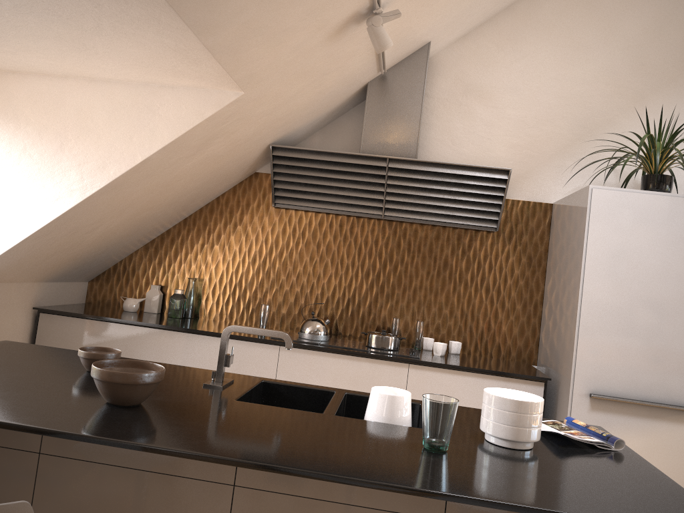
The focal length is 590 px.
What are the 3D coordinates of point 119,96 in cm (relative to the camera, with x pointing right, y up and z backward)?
(-112, 68, -299)

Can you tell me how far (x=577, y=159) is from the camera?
3.97m

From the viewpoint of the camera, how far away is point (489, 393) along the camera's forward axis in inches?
70.9

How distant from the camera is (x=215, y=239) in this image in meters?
4.18

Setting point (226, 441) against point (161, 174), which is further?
point (161, 174)

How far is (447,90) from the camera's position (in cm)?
410

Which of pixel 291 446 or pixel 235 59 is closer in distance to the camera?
pixel 291 446

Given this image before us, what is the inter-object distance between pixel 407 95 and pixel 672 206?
5.47 ft

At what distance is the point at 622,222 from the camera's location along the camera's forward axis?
315 centimetres

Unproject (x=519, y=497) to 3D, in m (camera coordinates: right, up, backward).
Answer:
(0.40, -0.61, -1.34)

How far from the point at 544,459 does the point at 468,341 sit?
2.28 meters

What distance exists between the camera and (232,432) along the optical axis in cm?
158

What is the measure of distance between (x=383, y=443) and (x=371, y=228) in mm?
2507

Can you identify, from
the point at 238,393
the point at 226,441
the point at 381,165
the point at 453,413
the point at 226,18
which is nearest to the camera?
the point at 226,441

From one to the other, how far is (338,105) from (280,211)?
2.73 ft

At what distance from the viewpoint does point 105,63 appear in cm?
272

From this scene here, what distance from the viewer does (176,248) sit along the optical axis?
4.20 meters

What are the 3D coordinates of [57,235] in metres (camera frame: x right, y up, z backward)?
(-1.53, -0.02, -3.18)

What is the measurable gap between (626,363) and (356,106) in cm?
234

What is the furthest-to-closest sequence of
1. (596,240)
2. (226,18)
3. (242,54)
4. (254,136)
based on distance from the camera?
(254,136)
(596,240)
(242,54)
(226,18)

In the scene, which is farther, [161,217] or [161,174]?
[161,217]

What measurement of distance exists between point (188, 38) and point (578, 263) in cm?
230

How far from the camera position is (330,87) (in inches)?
140
